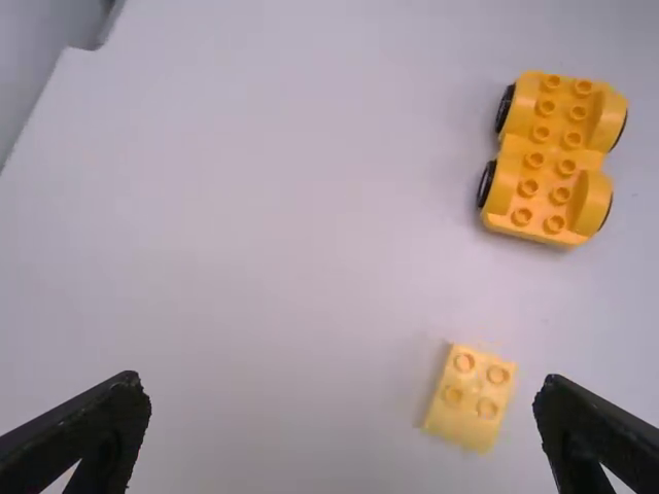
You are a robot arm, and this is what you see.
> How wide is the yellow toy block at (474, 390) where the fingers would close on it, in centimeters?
3.2
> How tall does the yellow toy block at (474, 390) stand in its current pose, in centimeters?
2.1
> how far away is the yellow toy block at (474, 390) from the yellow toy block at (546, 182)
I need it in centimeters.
11.3
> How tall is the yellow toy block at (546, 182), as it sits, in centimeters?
3.1
